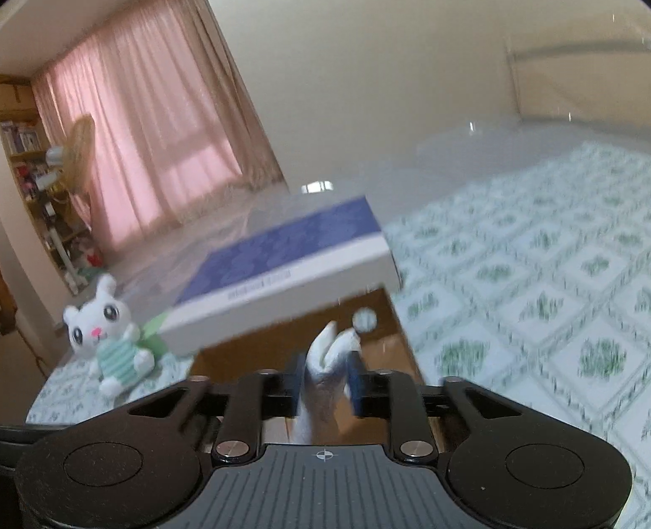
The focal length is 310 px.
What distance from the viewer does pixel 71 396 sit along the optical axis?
1.446ft

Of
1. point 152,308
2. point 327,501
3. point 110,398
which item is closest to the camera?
point 327,501

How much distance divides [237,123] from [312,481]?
1923mm

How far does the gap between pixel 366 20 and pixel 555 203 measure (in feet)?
3.64

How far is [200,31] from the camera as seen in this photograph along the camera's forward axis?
1.44 meters

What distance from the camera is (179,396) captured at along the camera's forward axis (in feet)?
0.26

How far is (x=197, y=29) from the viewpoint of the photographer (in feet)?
4.71

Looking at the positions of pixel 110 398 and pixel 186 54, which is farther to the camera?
pixel 186 54

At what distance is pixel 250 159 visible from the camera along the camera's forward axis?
1.78 metres

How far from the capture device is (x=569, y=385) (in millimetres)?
178

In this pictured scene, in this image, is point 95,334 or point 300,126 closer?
point 95,334

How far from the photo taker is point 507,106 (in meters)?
1.21

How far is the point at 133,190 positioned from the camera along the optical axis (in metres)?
1.76

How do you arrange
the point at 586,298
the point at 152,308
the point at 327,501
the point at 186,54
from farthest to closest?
the point at 186,54, the point at 152,308, the point at 586,298, the point at 327,501

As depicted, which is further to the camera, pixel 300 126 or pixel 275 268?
pixel 300 126

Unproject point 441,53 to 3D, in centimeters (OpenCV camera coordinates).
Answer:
(50.8, -93.9, 109.3)

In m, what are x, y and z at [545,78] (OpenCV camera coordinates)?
(0.972, -0.846, 0.957)

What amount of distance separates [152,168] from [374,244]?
6.144ft

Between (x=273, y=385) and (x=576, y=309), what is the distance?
0.29 meters

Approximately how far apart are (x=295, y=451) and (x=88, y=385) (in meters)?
0.65

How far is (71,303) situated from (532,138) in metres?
2.21

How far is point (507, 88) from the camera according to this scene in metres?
1.18

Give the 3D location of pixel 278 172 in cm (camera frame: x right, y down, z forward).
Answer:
(-27.8, -55.2, 181.2)
